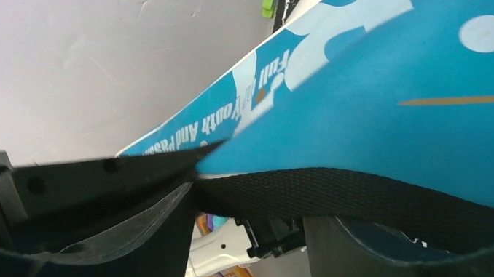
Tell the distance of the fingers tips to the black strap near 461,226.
3.4 in.
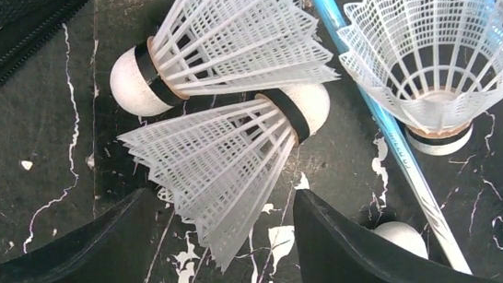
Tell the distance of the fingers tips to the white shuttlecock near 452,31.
4.3 in.
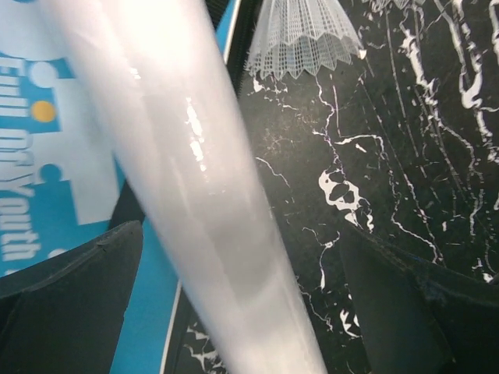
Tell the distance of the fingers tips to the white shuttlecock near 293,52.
5.1 in.
